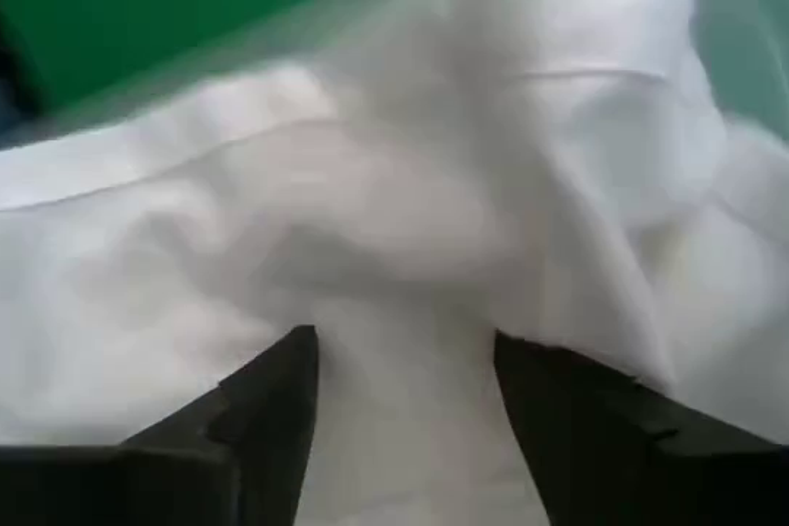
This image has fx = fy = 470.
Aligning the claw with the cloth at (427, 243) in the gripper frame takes 0.5 centimetres to the right and 2.2 centimetres up.
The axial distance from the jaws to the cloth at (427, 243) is 0.8 centimetres.
